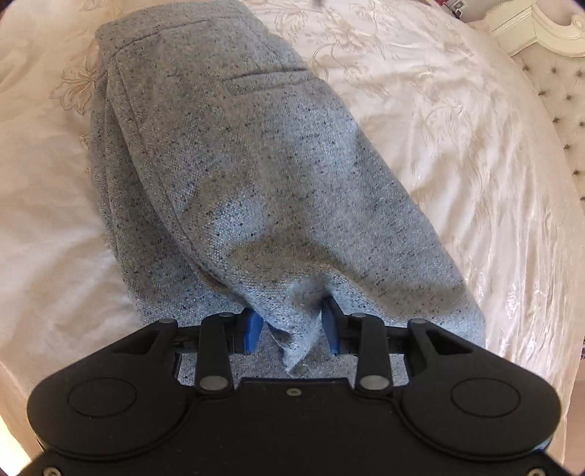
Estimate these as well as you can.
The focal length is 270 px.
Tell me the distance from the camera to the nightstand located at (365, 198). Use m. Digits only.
Not in view.
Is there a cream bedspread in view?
Yes.
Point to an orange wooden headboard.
No orange wooden headboard in this image.
